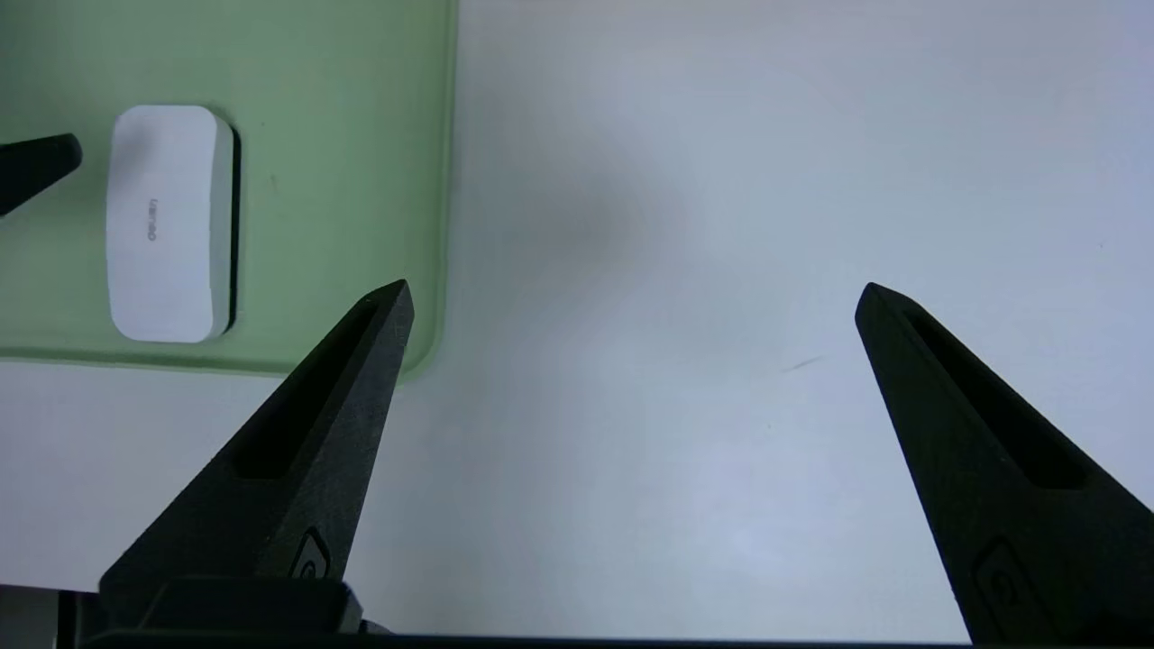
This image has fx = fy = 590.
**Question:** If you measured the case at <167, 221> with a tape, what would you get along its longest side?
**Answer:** approximately 12.9 cm

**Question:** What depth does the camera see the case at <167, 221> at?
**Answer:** approximately 31.0 cm

